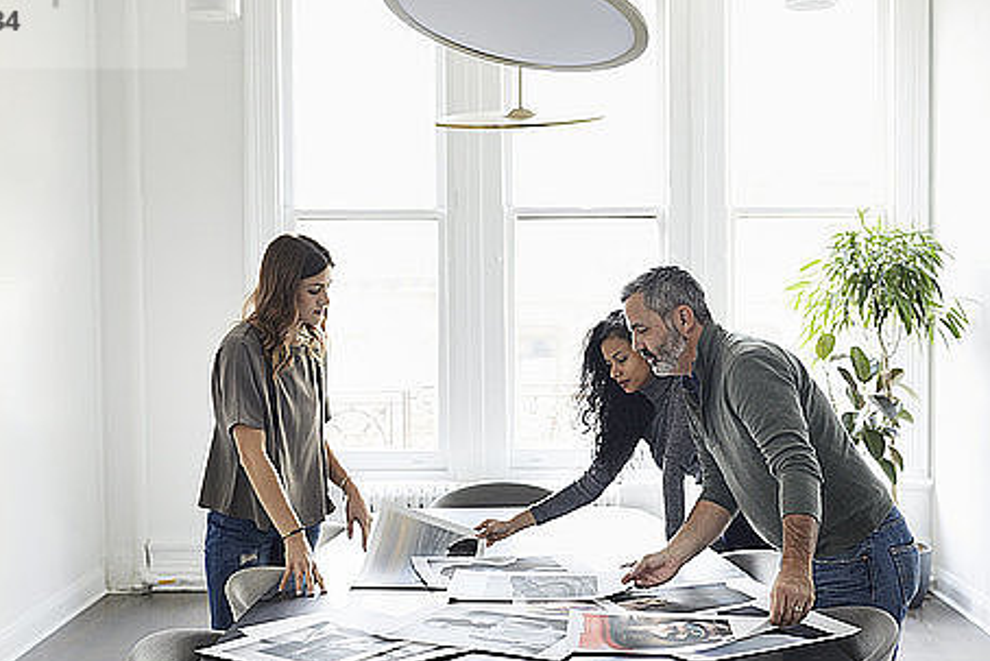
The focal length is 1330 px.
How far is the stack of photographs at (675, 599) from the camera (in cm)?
290.6
